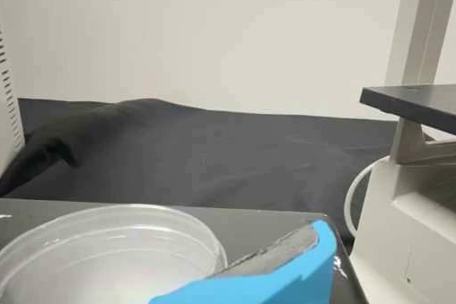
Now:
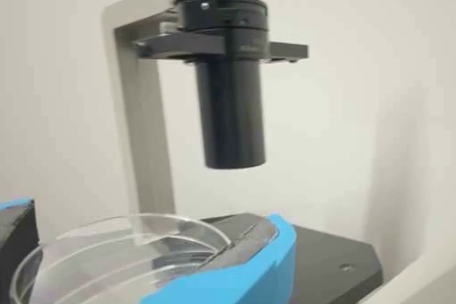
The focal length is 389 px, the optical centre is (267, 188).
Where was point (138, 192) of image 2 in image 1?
[422, 0]
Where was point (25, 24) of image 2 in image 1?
out of view
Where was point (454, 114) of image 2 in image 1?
out of view
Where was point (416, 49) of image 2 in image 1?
out of view
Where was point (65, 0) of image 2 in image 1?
out of view
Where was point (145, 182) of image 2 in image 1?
out of view
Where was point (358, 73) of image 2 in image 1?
out of view
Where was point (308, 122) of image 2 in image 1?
out of view
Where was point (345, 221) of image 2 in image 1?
out of view
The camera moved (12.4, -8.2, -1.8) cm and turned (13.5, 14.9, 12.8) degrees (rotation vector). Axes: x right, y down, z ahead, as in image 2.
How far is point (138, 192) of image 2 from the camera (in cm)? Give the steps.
Match in image 1: (422, 0)
Lens distortion: small
Corrected for the turn = (422, 0) rotated by (-13.5, -14.9, -12.8) degrees = (277, 95)
Shift in x = 277 − 138 = 139 px
Pixels from centre = 277 − 267 = 10 px
Depth = (focal length × move right − pixels from centre × move ahead) ÷ shift = (389 × 12.4 − 10 × (-1.8)) ÷ 139 = (4823.6 − (-18)) ÷ 139 = 4841.6 ÷ 139 = 34.8 cm
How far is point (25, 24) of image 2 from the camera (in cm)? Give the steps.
Match in image 1: out of view, so can't triangulate
Depth by eye ≈ 76.8 cm
